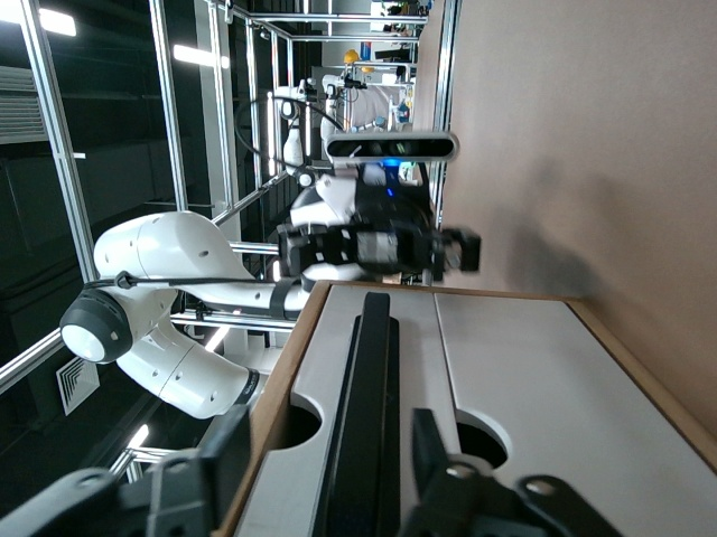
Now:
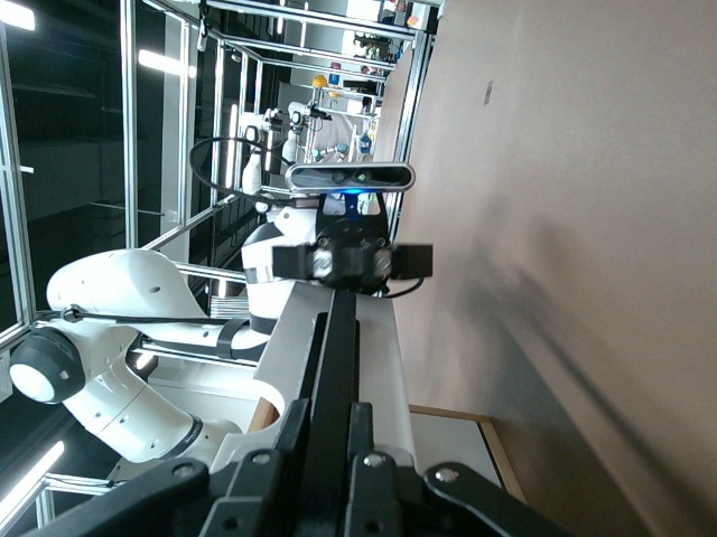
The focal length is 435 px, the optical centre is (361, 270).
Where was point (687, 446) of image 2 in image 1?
out of view
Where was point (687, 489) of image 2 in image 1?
out of view
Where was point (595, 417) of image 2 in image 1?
out of view
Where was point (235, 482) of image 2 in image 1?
on the gripper
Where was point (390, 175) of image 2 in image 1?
moved
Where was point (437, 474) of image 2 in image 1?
on the gripper
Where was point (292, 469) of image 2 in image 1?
on the gripper
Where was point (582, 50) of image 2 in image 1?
out of view
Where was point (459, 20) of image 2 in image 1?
out of view
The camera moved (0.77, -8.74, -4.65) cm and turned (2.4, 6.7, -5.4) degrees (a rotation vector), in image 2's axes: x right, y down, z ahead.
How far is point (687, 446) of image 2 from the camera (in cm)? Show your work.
Match in image 1: out of view, so can't triangulate
Estimated depth ~ 18.3 cm
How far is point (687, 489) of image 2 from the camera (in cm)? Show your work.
Match in image 1: out of view, so can't triangulate
Estimated depth ~ 18.0 cm
